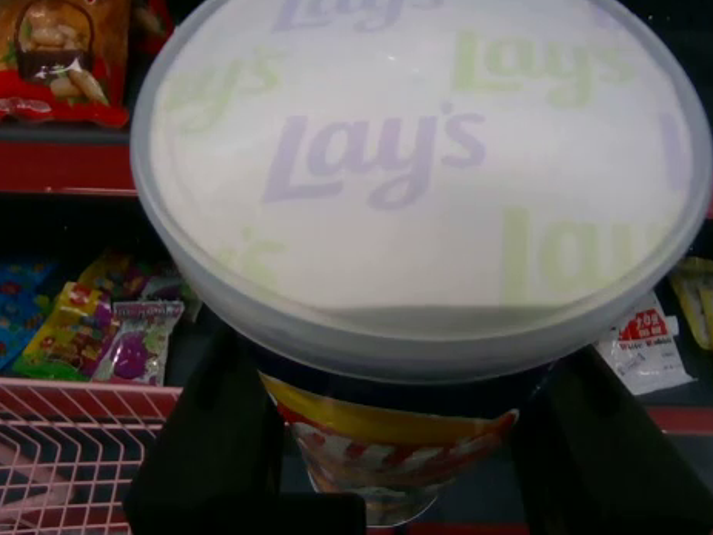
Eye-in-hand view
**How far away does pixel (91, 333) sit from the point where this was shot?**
roughly 29.4 inches

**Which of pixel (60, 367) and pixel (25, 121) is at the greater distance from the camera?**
pixel (60, 367)

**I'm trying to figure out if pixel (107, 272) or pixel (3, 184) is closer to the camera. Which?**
pixel (3, 184)

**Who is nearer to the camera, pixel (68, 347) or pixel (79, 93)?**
pixel (79, 93)

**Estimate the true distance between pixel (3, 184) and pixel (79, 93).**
roughly 3.8 inches

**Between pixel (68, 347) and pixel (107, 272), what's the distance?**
roughly 6.1 inches

